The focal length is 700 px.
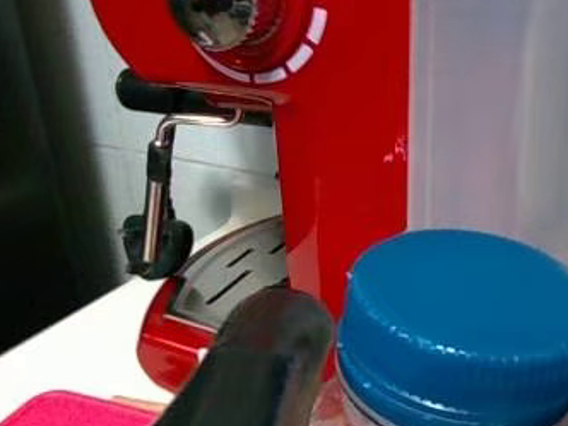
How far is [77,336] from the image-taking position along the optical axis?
18.82 inches

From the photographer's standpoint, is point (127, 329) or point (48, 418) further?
point (127, 329)

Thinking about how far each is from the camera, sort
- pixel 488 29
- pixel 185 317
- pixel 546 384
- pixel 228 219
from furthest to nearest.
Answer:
pixel 228 219
pixel 185 317
pixel 488 29
pixel 546 384

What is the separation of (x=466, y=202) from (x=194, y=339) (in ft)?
0.65

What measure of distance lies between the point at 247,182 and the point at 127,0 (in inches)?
12.90

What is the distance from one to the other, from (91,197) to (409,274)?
64.5 cm

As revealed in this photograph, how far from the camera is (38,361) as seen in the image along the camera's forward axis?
0.45 m

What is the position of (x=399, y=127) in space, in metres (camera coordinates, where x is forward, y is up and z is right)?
(0.264, 0.032, 0.044)

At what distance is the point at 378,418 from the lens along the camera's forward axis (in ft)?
0.26

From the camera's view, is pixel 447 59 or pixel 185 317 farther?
pixel 185 317

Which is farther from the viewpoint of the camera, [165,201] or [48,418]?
[165,201]

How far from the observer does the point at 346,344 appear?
0.09 meters

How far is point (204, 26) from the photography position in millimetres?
277

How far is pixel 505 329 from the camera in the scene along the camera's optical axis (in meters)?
0.08

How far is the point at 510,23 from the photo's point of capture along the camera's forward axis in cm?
23.3

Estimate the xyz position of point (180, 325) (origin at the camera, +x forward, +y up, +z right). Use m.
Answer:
(0.411, -0.066, -0.059)

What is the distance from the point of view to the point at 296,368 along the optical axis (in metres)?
0.07

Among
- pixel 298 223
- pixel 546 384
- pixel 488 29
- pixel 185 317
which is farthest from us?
pixel 185 317

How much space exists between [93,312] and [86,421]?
232 millimetres

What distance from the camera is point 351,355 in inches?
3.29

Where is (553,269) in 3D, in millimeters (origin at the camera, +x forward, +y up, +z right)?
(88, -7, 36)

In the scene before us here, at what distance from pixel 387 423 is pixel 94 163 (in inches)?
25.74
